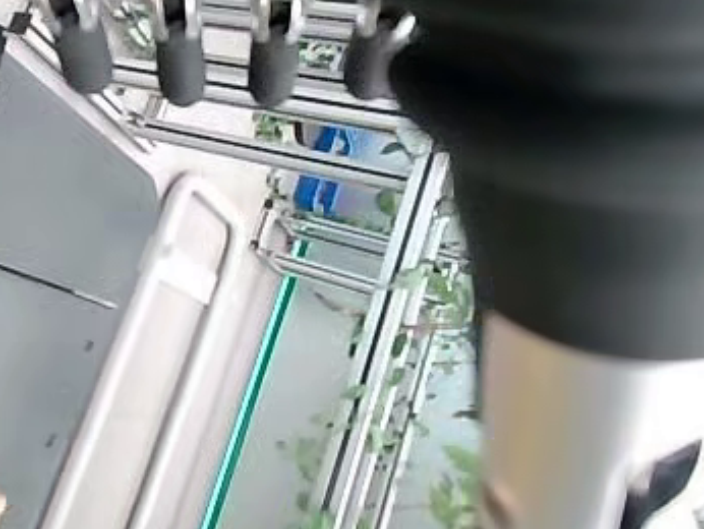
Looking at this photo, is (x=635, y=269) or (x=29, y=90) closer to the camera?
(x=635, y=269)

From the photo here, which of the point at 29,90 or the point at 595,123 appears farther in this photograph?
the point at 29,90

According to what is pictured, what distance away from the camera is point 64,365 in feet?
2.049

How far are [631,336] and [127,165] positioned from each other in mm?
657

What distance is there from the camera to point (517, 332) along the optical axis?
0.075 m

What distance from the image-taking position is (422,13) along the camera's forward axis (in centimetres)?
6.6

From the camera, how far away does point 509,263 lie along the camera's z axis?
0.231 feet

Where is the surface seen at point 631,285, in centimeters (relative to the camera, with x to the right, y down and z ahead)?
(2.6, 0.2, 6.5)

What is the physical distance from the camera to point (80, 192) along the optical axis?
0.593 m

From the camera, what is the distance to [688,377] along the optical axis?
0.071 metres

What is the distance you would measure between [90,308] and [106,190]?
128 millimetres

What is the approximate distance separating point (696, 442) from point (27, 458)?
0.655 meters

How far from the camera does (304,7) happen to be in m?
0.147

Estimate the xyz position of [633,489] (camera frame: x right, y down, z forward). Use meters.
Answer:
(0.031, 0.026, 0.078)

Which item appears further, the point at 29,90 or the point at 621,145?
the point at 29,90

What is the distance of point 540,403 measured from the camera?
0.076 m

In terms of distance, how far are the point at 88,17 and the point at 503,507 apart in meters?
0.129

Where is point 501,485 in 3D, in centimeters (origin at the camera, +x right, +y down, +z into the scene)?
(1.9, 2.9, 8.6)

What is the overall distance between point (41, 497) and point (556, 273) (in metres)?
0.703

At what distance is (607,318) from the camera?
0.222 ft
